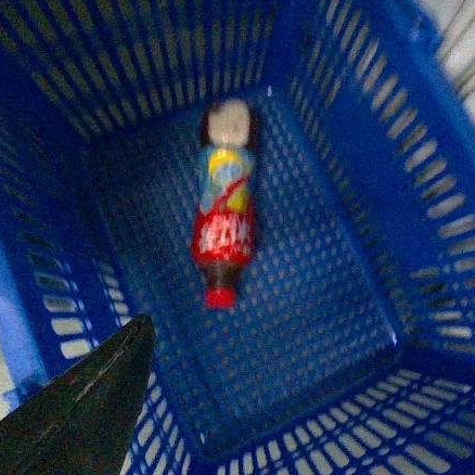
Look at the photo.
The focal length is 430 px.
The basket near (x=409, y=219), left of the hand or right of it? Right.
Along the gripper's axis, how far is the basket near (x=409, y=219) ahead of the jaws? 27.1cm.
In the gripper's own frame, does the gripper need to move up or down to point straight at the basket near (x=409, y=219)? Down.
